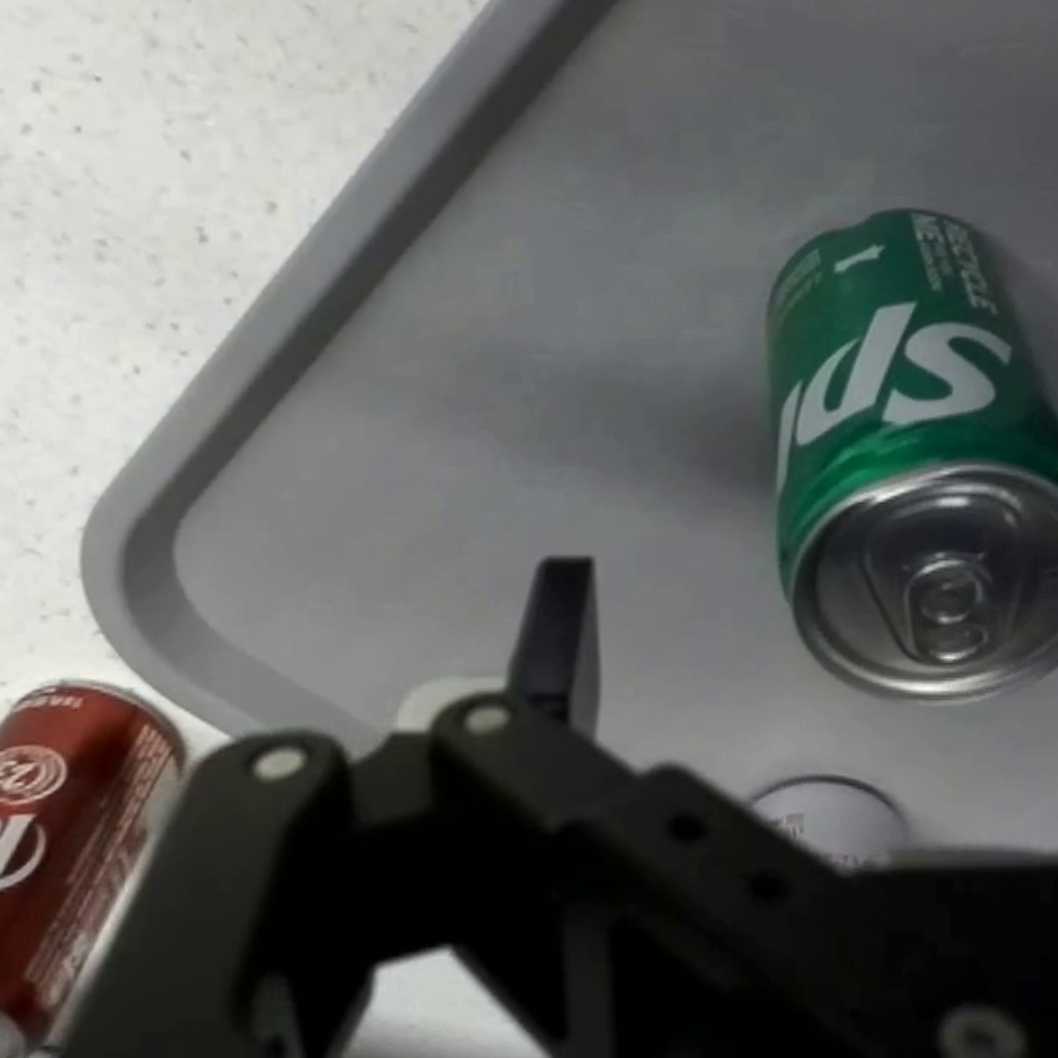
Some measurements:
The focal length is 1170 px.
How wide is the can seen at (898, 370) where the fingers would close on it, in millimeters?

approximately 51 mm

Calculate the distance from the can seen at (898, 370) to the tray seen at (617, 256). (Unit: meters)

approximately 0.10 m

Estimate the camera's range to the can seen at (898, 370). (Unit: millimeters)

approximately 209 mm

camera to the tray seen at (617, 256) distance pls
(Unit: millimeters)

approximately 282 mm

